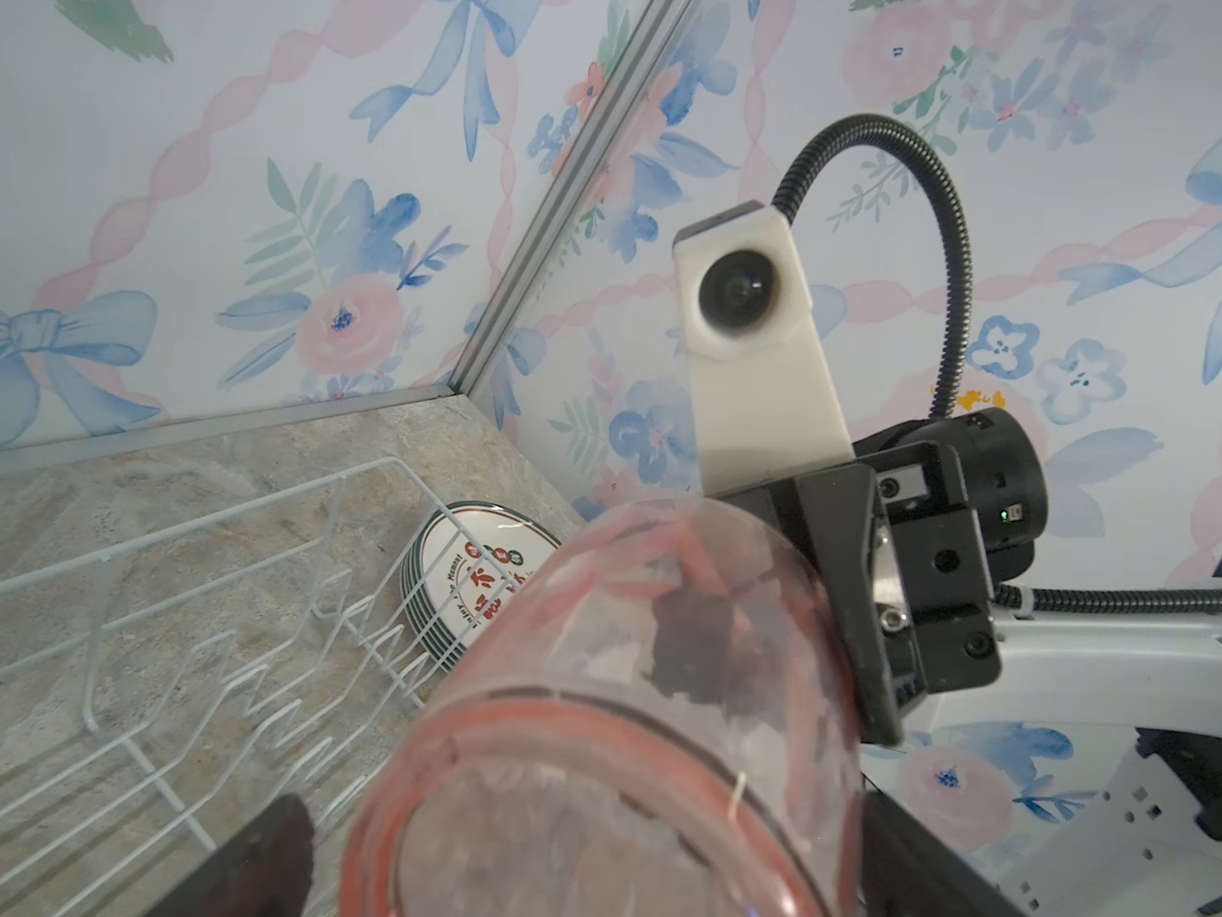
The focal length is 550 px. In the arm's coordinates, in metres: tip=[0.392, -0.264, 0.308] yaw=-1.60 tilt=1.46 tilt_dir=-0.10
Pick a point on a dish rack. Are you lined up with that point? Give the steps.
Dish rack: pixel (202, 668)
Spot straight below the gripper: below the image
Gap right in the image ≈ -0.106 m
Gap up in the image ≈ 0.195 m
Image right, in the arm's axes = (cos(yaw), sin(yaw)) = (cos(-1.60), sin(-1.60)) = (-0.029, -1.000)
Image up, in the arm's axes = (-sin(yaw), cos(yaw)) = (1.000, -0.029)
Move = gap right · image right + gap up · image up = -0.106 · (-0.029, -1.000) + 0.195 · (1.000, -0.029) = (0.198, 0.100) m
New position = tip + move = (0.392, -0.264) + (0.198, 0.100) = (0.590, -0.164) m
Length of the move = √(0.198² + 0.100²) = 0.222 m
Lined up (within 0.02 m)? 0.222 ≥ 0.02, so no
